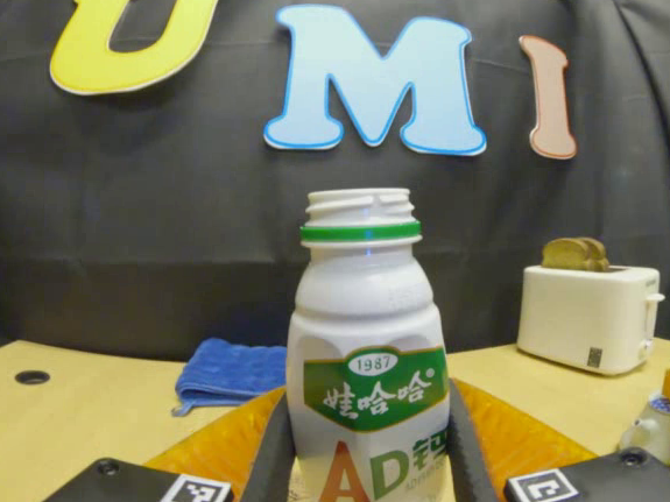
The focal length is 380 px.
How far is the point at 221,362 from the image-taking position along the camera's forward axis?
499 mm

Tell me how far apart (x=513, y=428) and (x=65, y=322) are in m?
0.68

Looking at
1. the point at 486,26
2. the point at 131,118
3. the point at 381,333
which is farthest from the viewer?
the point at 486,26

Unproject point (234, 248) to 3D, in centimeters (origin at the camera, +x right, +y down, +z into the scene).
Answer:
(-15.1, -0.2, 54.6)

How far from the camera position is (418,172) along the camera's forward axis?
591 mm

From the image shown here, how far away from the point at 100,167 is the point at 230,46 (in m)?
0.31

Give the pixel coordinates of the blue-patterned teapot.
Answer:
[662, 431]

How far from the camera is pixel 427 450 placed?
0.11 meters

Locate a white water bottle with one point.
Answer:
(371, 347)

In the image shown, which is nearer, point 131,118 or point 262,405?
point 262,405

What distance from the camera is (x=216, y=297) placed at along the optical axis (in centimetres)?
55.3

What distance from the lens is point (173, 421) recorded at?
0.38m

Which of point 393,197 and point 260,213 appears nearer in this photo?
point 393,197

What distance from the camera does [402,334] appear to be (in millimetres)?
110

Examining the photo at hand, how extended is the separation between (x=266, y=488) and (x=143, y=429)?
0.37m

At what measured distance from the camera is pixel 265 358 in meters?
0.53

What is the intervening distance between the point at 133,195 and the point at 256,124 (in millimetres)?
230

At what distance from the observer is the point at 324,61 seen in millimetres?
550

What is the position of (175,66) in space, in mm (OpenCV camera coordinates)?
(-267, -330, 496)
